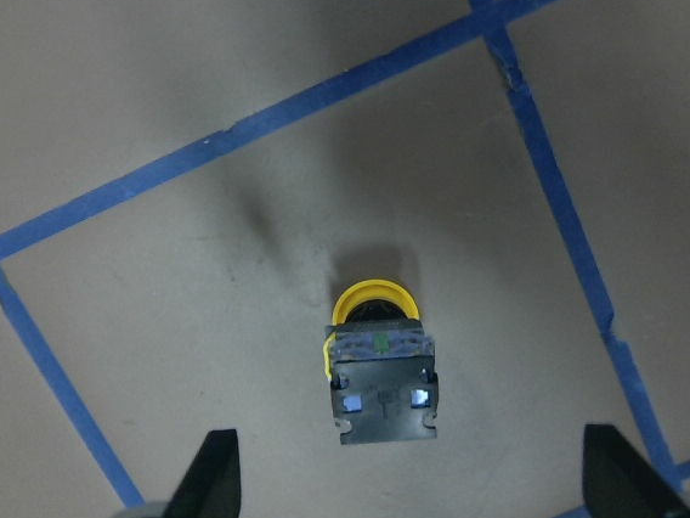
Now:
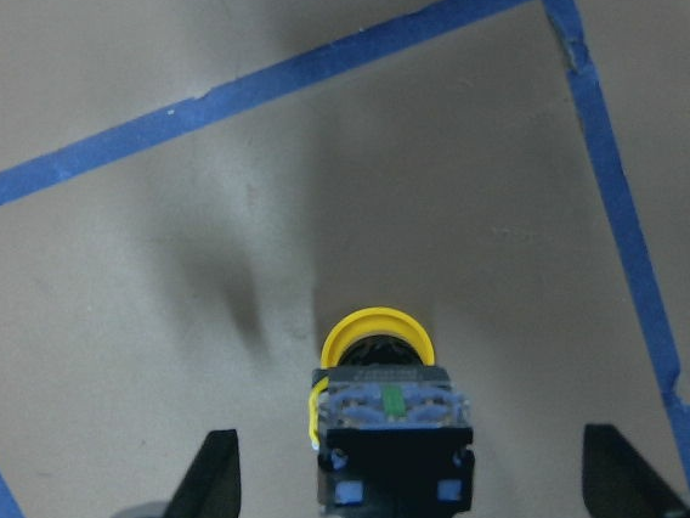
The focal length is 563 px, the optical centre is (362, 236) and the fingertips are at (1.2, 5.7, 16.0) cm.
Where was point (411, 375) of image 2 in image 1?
[394, 325]
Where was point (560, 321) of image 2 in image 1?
[517, 281]
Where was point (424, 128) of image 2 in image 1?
[400, 140]
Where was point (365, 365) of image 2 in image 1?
[362, 321]
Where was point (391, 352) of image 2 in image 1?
[382, 311]
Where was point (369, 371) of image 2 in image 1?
[365, 324]
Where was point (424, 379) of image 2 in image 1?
[404, 328]
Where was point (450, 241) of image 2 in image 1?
[426, 224]
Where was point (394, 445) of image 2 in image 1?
[380, 370]
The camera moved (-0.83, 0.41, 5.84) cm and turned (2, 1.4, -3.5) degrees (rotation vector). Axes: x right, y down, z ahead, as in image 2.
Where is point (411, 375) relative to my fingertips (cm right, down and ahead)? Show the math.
Match in image 1: (394, 325)
Lens distortion: small
With the camera's turn undone = (394, 325) rotated by (-2, -1.4, 3.5) degrees = (374, 347)
Parallax in x = 374 - 411 = -37 px
Pixels from centre = 374 - 362 = 12 px
Depth = (focal length * move right - pixels from centre * move ahead) / parallax = (563 * (-0.83) - 12 * 5.84) / (-37) = (-467.29 - 70.08) / (-37) = -537.37 / (-37) = 14.5 cm
Right of the camera = (x - centre x) * depth / focal length = (411 - 362) * 14.5 / 563 = 1.3 cm
Down from the camera = (y - centre y) * depth / focal length = (375 - 236) * 14.5 / 563 = 3.6 cm
Offset = (right, down, depth) - fingertips = (1.3, 3.6, 14.5) - (1.2, 5.7, 16.0) = (0.1, -2.1, -1.5) cm
If I closed now, would that point be between the fingertips? no
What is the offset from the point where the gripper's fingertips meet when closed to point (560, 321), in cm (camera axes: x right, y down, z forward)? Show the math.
Match in image 1: (517, 281)
Lens distortion: small
With the camera's turn undone = (517, 281) rotated by (-2, -1.4, 3.5) degrees = (499, 309)
Parallax in x = 499 - 560 = -61 px
Pixels from centre = 499 - 362 = 137 px
Depth = (focal length * move right - pixels from centre * move ahead) / parallax = (563 * (-0.83) - 137 * 5.84) / (-61) = (-467.29 - 800.08) / (-61) = -1267.37 / (-61) = 20.8 cm
Right of the camera = (x - centre x) * depth / focal length = (560 - 362) * 20.8 / 563 = 7.3 cm
Down from the camera = (y - centre y) * depth / focal length = (321 - 236) * 20.8 / 563 = 3.1 cm
Offset = (right, down, depth) - fingertips = (7.3, 3.1, 20.8) - (1.2, 5.7, 16.0) = (6.1, -2.6, 4.8) cm
If I closed now, would that point be between the fingertips? no
